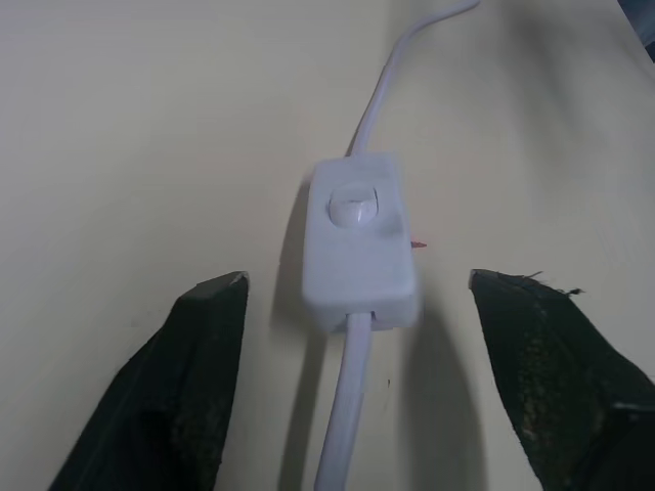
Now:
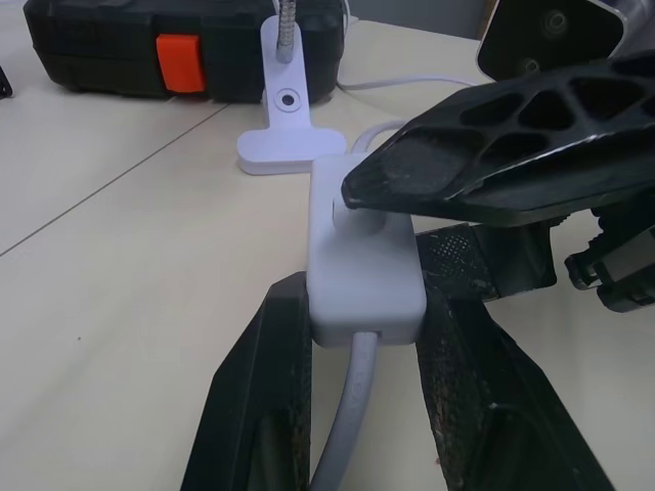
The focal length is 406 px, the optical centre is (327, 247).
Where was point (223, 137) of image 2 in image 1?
out of view
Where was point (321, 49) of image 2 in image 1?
out of view
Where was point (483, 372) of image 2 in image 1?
on the gripper
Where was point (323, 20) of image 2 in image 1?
out of view
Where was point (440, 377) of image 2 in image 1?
on the gripper
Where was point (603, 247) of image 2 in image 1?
moved
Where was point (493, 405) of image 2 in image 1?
on the gripper
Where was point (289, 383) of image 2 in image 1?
on the gripper
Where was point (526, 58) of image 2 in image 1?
out of view
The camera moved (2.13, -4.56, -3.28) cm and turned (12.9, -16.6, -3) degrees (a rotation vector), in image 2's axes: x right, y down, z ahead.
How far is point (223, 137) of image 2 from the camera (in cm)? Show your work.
Match in image 1: out of view, so can't triangulate
Depth by eye ≈ 30.7 cm
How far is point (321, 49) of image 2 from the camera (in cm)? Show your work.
Match in image 1: out of view, so can't triangulate
Depth by eye ≈ 31.3 cm
